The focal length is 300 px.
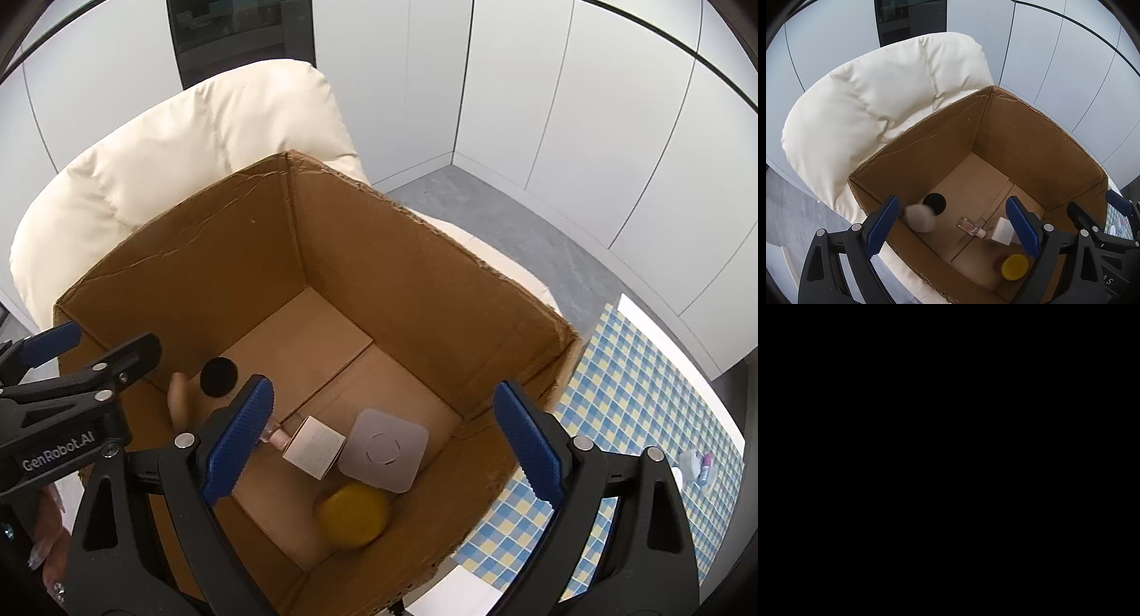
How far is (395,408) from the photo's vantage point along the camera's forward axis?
327 millimetres

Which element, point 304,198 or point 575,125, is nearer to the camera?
point 304,198

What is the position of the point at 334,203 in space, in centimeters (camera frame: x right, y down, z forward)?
(-4.0, -9.2, 24.8)

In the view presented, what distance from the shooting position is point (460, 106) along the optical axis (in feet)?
3.61

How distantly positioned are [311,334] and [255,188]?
0.20 metres

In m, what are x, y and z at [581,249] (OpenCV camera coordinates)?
(0.889, -0.250, 1.056)

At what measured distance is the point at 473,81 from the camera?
37.80 inches

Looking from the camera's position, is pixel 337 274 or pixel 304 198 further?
pixel 337 274

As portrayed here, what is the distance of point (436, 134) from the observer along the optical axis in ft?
3.81

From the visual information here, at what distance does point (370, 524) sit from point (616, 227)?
126.6 centimetres

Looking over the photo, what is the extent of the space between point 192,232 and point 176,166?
12.9cm

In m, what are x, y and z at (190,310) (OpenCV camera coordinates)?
(-0.205, 0.005, 0.275)

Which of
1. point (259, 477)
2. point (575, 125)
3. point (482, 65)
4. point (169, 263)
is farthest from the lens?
point (482, 65)

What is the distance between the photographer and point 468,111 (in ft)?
3.60

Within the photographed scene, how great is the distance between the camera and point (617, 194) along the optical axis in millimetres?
789

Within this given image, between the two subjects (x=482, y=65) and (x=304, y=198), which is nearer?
(x=304, y=198)

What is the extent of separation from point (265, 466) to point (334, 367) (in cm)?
14.5

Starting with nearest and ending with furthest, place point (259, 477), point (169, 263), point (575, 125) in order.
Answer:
point (169, 263) < point (259, 477) < point (575, 125)

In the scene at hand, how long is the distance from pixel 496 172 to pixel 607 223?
0.57m

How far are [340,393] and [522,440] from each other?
0.892 feet

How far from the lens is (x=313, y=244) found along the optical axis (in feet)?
1.06

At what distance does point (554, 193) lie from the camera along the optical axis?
40.42 inches

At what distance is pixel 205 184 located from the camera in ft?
0.99
